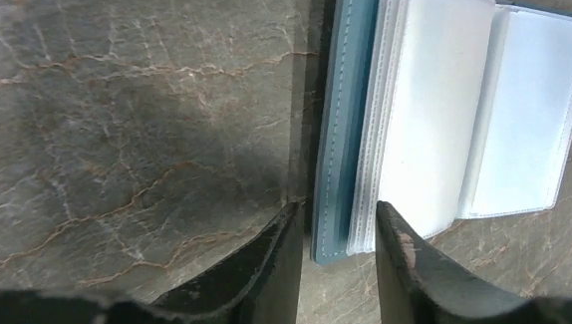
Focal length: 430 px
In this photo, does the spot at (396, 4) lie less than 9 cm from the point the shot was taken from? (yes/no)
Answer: no
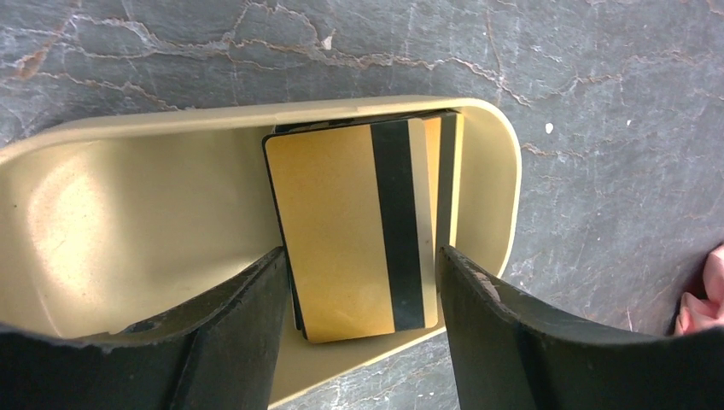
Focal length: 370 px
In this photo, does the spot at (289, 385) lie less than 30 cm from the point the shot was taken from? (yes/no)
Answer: yes
